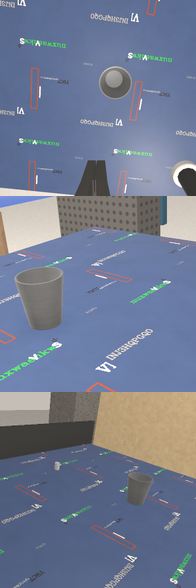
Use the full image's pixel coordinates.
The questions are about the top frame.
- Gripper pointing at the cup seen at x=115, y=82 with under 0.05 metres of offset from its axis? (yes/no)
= yes
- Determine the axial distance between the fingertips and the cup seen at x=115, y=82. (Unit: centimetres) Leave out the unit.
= 35.9
